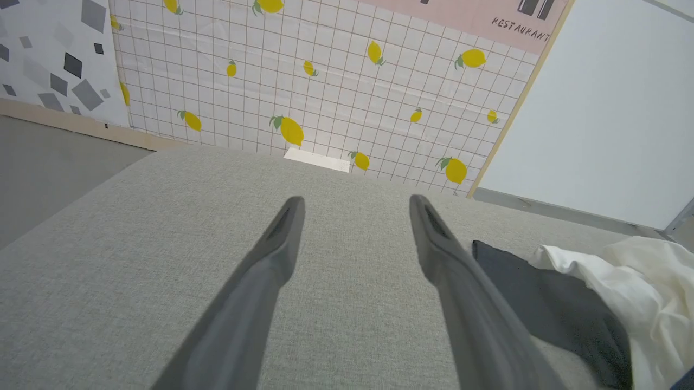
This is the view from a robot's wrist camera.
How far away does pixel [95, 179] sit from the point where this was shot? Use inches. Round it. 33 in.
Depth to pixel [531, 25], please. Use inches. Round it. 29 in.
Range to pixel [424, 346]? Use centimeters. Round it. 20 cm.
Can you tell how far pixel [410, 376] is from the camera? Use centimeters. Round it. 18 cm.
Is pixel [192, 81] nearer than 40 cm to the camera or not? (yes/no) No.
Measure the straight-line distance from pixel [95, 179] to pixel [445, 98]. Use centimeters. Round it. 115 cm.
